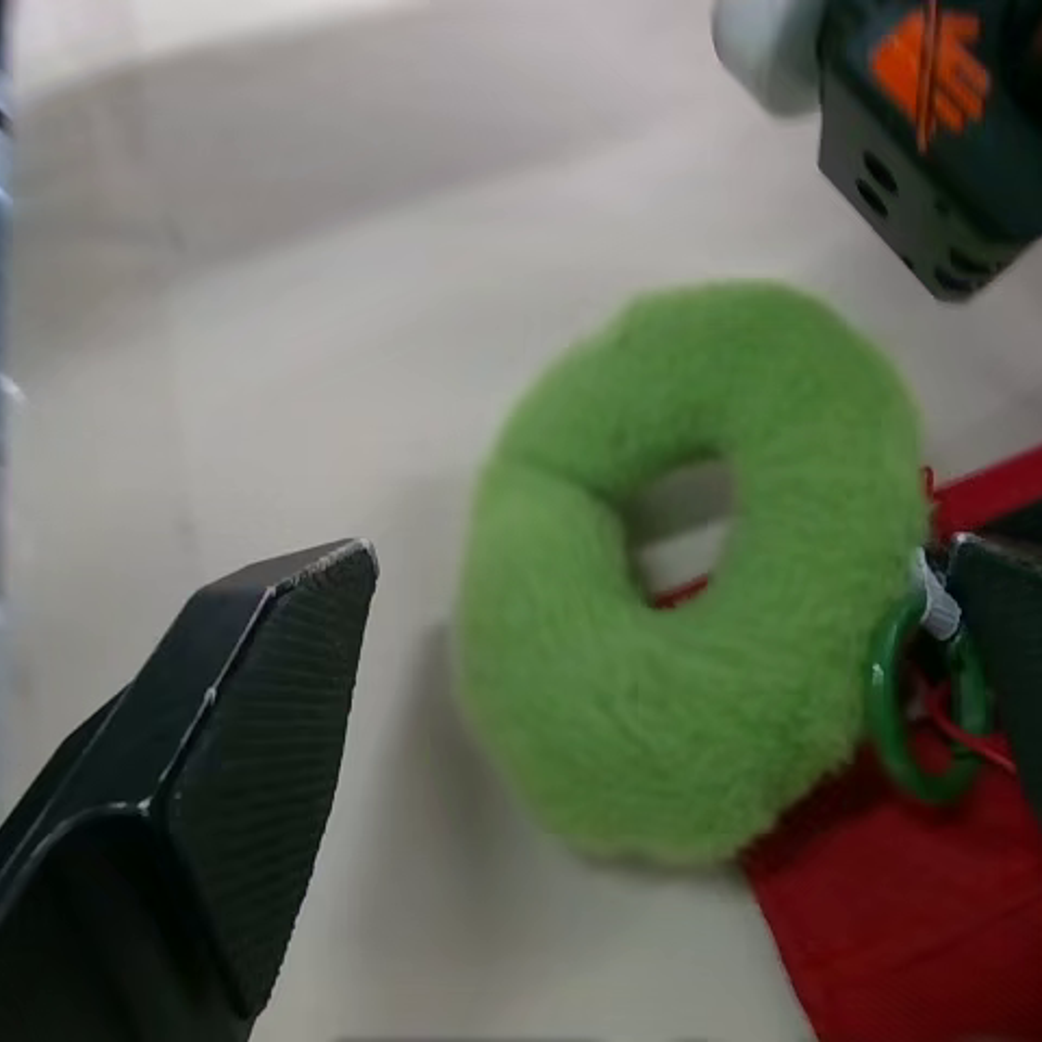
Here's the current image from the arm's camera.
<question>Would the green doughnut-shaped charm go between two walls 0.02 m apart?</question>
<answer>No</answer>
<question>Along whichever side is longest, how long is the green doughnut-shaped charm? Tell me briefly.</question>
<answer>Roughly 0.077 m at its longest.</answer>
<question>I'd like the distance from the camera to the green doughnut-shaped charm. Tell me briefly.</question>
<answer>Roughly 0.097 m.</answer>
